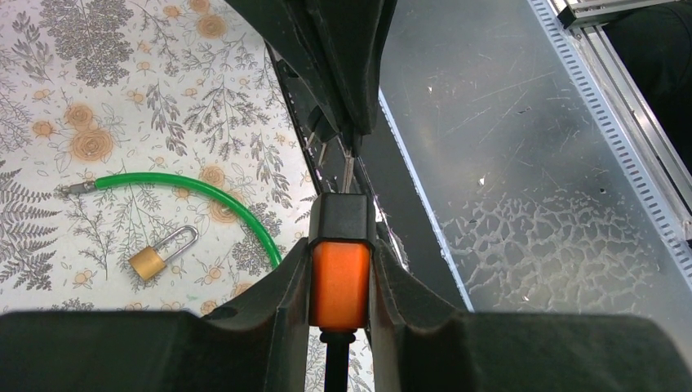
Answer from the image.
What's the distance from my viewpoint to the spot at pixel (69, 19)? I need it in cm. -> 44.8
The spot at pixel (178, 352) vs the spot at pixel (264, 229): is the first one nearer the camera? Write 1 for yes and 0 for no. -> 1
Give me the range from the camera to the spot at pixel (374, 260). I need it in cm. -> 11.4
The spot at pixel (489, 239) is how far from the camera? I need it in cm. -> 46.6
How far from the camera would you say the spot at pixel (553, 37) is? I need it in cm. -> 60.4
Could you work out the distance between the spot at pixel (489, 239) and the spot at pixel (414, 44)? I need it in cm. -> 31.4
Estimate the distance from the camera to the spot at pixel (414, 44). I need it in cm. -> 54.0
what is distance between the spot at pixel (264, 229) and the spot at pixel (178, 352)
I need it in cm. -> 38.5
